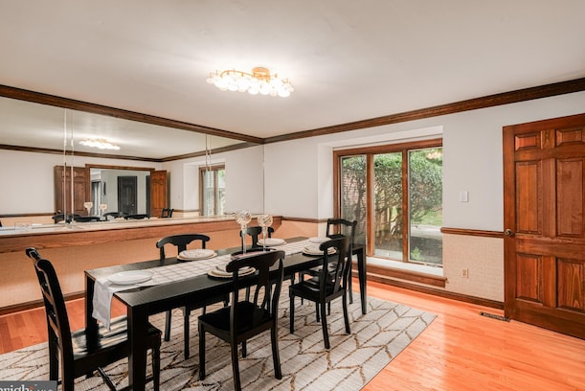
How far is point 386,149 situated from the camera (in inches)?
180

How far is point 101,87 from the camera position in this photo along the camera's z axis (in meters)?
2.92

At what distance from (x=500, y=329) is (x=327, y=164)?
3.18m

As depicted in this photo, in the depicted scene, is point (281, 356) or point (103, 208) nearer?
point (281, 356)

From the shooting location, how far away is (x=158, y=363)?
174 centimetres

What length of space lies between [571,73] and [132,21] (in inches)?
138

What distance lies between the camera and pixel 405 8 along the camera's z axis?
1704mm

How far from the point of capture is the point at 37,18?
180cm

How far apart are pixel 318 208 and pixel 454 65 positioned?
2857 mm

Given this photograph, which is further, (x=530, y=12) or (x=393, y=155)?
(x=393, y=155)

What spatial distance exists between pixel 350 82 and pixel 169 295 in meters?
2.35

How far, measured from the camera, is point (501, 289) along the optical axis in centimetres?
320

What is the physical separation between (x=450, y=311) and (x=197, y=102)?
11.9 ft

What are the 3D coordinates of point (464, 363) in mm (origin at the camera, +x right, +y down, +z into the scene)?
(1308, 1275, 2236)

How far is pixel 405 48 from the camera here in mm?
2170

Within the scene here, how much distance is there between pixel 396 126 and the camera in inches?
156

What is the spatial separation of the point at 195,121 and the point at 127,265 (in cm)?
253

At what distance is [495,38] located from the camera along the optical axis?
6.71 ft

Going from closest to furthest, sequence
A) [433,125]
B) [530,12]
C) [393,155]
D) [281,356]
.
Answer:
[530,12]
[281,356]
[433,125]
[393,155]

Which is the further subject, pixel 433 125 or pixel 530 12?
pixel 433 125

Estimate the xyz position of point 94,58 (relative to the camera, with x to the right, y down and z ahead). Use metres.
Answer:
(-1.51, -1.04, 2.32)

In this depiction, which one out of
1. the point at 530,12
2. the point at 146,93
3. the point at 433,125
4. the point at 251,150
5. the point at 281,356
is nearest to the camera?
the point at 530,12

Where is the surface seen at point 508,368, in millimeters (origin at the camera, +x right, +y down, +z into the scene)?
(1598, 1276, 2171)
